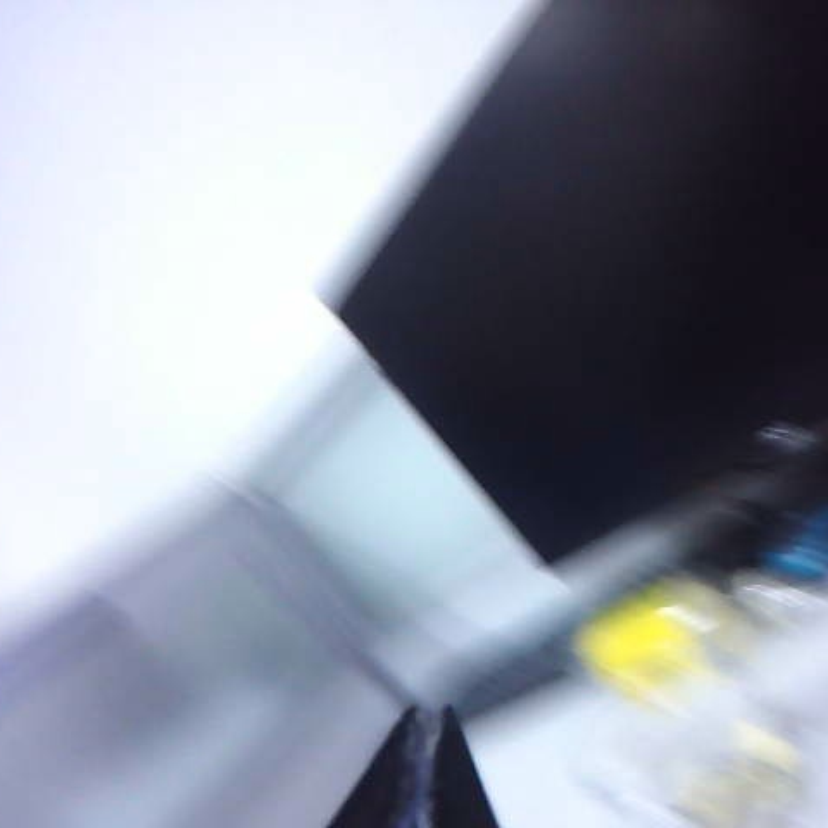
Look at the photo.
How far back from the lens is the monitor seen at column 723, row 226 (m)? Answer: 0.487
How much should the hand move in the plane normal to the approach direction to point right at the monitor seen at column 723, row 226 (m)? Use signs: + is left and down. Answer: (-0.133, 0.075)
